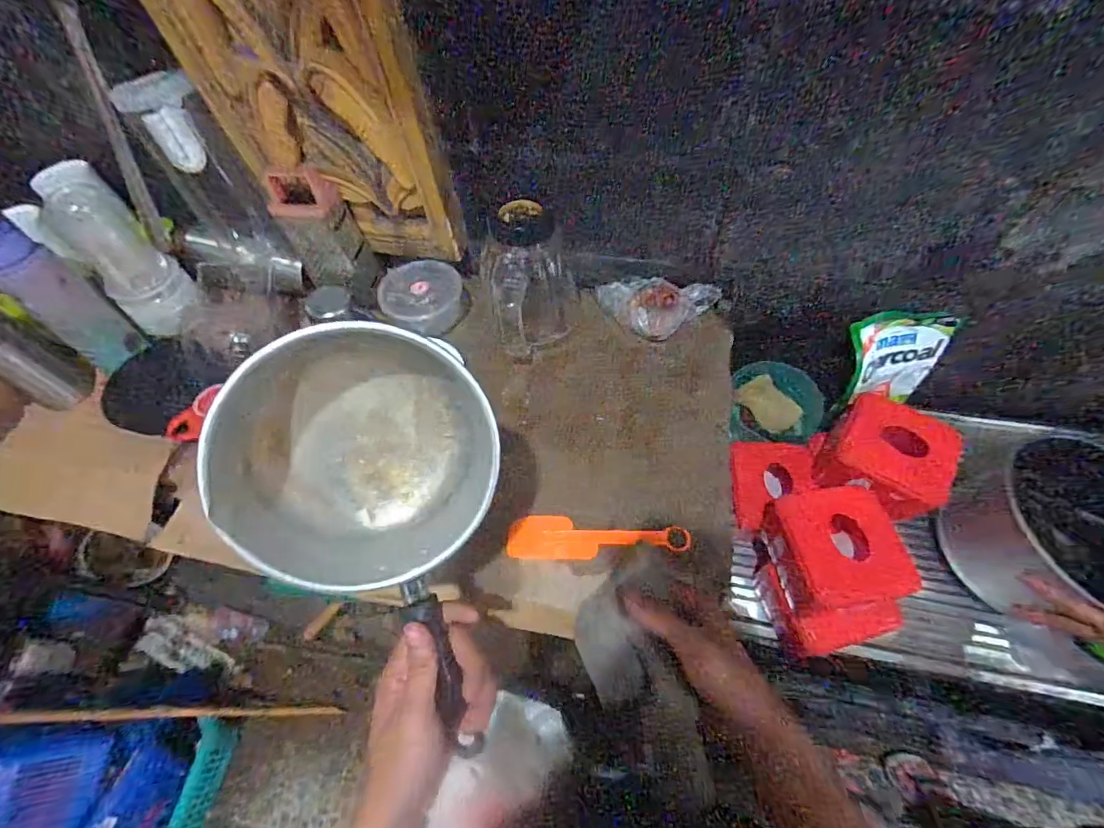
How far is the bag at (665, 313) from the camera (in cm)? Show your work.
Endpoints: (594, 291), (715, 307)
Physical span ≈ 17.0 cm
Span in pixels = √((715 - 594)² + (307 - 291)²) = 122 px
Focal length ≈ 490 px
Depth = focal length × physical span / span in pixels = 490 × 17.0 / 122 = 68.3 cm
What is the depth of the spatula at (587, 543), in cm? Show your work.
Endpoints: (506, 537), (691, 545)
Physical span ≈ 20.0 cm
Span in pixels = √((691 - 506)² + (545 - 537)²) = 185 px
Depth = focal length × physical span / span in pixels = 490 × 20.0 / 185 = 53.0 cm
